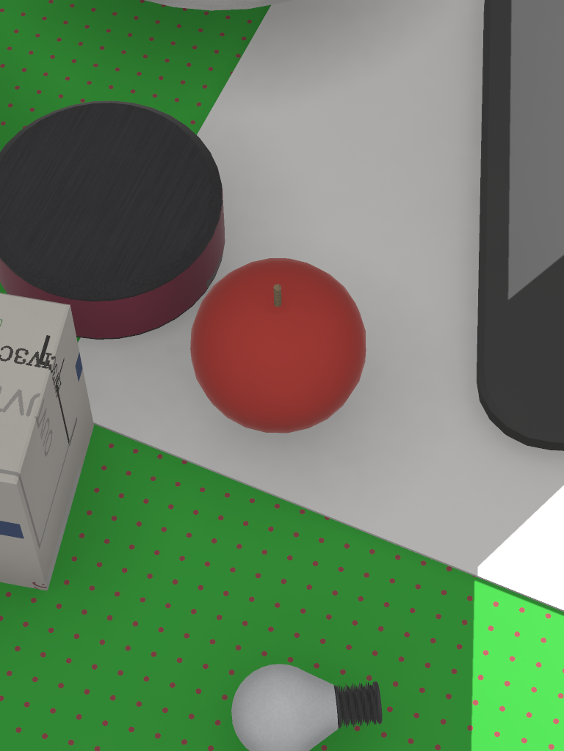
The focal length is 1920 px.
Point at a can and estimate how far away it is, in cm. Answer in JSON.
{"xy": [110, 216], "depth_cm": 67.0}
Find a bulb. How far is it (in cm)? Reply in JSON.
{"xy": [297, 708], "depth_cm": 59.1}
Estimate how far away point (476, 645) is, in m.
0.630
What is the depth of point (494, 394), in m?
0.663
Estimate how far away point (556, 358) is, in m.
0.670
